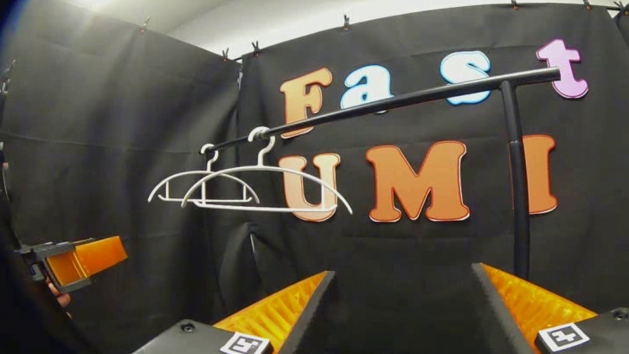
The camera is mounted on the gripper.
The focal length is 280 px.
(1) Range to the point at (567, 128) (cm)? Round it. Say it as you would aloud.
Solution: sixty-six centimetres
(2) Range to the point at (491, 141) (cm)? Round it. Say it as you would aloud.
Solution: eighty-two centimetres
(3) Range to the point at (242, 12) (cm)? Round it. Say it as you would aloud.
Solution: two hundred thirty-nine centimetres
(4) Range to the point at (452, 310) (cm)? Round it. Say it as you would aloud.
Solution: eighty-eight centimetres
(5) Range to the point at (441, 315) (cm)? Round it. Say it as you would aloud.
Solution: ninety centimetres
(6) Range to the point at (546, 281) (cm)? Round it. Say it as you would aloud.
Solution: sixty-nine centimetres
